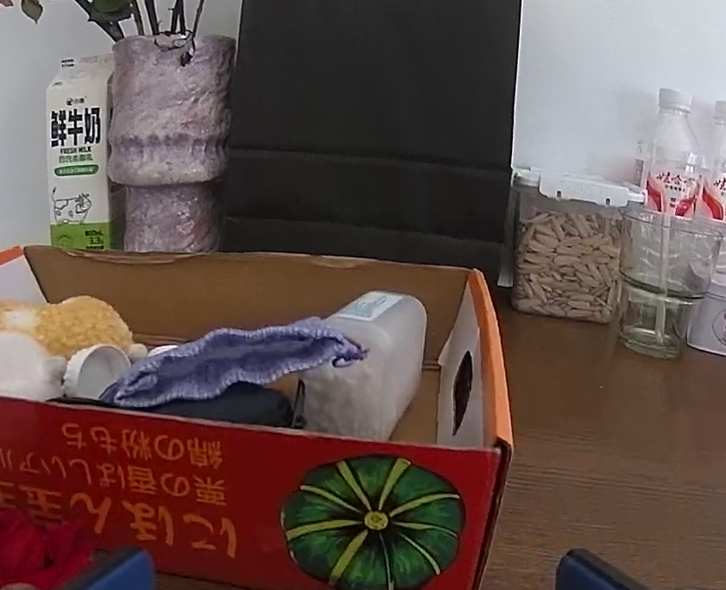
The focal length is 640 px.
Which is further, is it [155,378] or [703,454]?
[703,454]

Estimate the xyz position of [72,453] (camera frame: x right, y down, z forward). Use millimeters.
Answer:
(-101, 52, 201)

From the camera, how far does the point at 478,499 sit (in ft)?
0.620

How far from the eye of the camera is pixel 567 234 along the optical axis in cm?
53.7

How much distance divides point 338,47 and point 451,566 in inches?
18.39

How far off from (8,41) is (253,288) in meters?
0.597

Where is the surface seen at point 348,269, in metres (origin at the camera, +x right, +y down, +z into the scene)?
(-0.009, -0.016, 0.406)

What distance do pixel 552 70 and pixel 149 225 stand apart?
430mm

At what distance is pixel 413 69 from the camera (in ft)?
1.741

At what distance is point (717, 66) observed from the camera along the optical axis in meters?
0.560

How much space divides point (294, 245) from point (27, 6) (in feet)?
1.189

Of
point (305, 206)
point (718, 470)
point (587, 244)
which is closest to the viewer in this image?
point (718, 470)

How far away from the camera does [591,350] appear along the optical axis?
1.592 feet

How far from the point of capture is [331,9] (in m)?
0.538

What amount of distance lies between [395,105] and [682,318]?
0.298 m

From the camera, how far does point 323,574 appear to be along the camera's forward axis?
8.07 inches

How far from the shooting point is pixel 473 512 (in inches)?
7.50

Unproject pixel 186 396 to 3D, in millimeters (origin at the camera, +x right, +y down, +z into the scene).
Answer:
(-65, 36, 227)

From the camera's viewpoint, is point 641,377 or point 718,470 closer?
point 718,470

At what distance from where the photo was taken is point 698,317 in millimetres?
504

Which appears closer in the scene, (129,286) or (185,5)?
(129,286)

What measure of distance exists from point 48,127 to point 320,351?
1.754 feet

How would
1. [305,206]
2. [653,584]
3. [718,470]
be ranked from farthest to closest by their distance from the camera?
1. [305,206]
2. [718,470]
3. [653,584]
